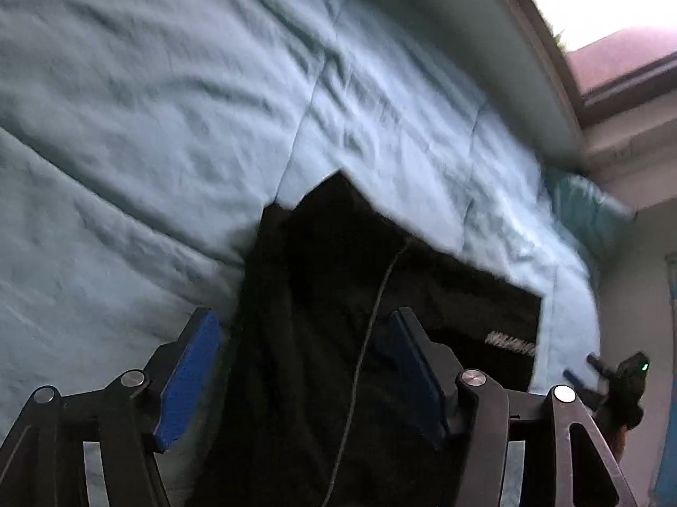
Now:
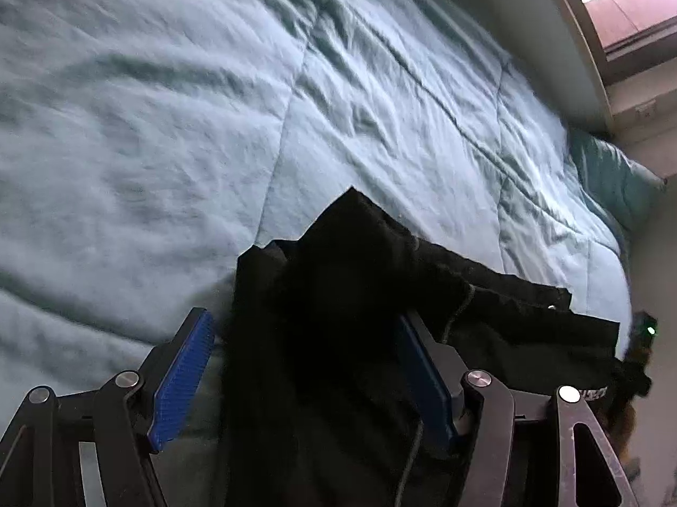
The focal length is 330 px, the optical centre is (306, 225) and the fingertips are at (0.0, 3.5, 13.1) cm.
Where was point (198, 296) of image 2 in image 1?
[233, 231]
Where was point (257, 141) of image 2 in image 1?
[278, 146]
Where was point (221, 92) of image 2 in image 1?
[258, 111]
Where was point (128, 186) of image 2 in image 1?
[199, 156]
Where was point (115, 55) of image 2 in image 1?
[196, 77]
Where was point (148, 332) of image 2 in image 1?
[202, 245]
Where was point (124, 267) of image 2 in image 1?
[194, 204]
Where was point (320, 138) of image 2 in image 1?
[319, 150]
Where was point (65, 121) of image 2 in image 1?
[162, 111]
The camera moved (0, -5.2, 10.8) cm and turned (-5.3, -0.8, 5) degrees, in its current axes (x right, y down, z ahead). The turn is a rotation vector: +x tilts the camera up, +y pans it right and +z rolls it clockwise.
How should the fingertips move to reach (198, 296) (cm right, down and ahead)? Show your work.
Same point in image 1: (233, 231)
Lens distortion: small
With the camera's turn undone = (233, 231) rotated by (5.3, 0.8, -5) degrees = (237, 207)
Disparity in y = 207 - 296 = -89 px
Pixels from centre = 207 - 225 = -18 px
Depth = (focal length · move down - pixels from centre · move ahead) / disparity = (330 · (-5.2) - (-18) · 10.8) / (-89) = (-1716 - (-194.4)) / (-89) = -1521.6 / (-89) = 17.1 cm
Right of the camera ≈ -6.0 cm
Down from the camera ≈ 3.9 cm
From the fingertips = (right, down, depth) - fingertips = (-6.0, 3.9, 17.1) - (0.0, 3.5, 13.1) = (-6.0, 0.4, 4.0) cm
Would closing now pinch that exact spot? no
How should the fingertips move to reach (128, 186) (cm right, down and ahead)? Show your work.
Same point in image 1: (199, 156)
Lens distortion: too large to triangulate
Depth by eye ≈ 14.7 cm
Right of the camera ≈ -8.9 cm
Down from the camera ≈ -1.9 cm
From the fingertips = (right, down, depth) - fingertips = (-8.9, -1.9, 14.7) - (0.0, 3.5, 13.1) = (-8.9, -5.4, 1.6) cm
Would closing now pinch that exact spot? no
